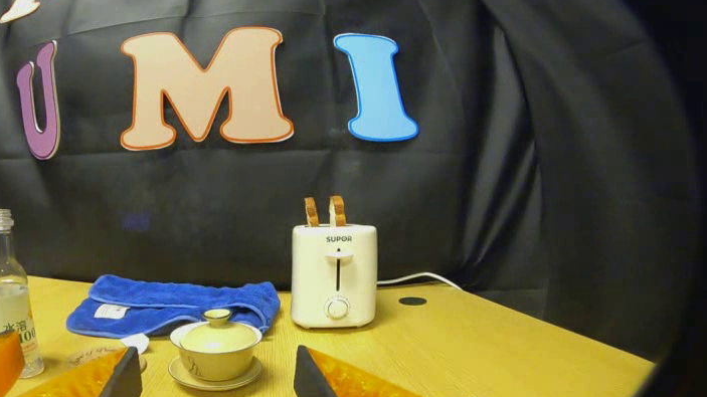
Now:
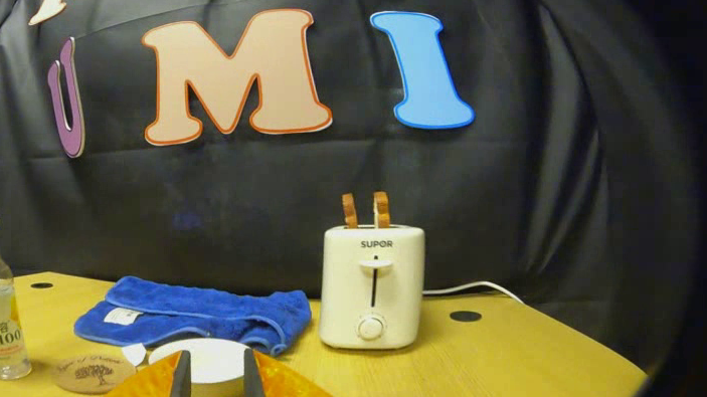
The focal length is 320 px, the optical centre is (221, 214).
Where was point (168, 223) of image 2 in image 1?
[139, 224]
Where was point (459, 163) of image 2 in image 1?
[403, 171]
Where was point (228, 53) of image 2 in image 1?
[203, 66]
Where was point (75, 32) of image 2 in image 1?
[50, 34]
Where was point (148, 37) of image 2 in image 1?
[126, 45]
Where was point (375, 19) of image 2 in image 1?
[338, 40]
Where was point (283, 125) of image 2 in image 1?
[250, 135]
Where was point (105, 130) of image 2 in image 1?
[77, 133]
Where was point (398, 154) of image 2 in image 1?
[350, 163]
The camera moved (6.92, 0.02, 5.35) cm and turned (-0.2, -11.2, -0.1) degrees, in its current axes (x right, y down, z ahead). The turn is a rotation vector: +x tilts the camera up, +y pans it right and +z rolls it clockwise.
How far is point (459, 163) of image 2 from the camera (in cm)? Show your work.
Match in image 1: (403, 171)
Lens distortion: too large to triangulate
Depth ≈ 46.9 cm
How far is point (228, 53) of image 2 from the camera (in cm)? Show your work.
Match in image 1: (203, 66)
Lens distortion: too large to triangulate
Depth ≈ 59.5 cm
